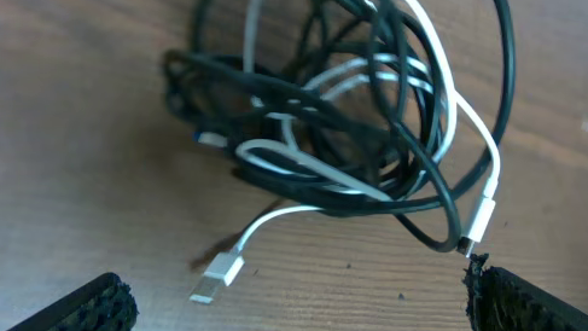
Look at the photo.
point (223, 301) camera depth:
8 inches
deeper of point (255, 88) and point (181, 325):
point (181, 325)
range point (65, 265) to point (405, 227):
7 inches
depth reading for point (65, 265):
7 inches
distant one of point (326, 306), point (504, 324):
point (326, 306)
distance camera to point (405, 227):
9 inches
distance between point (504, 324) and point (255, 88):
4 inches
real distance point (326, 306) to point (223, 301):
2 inches
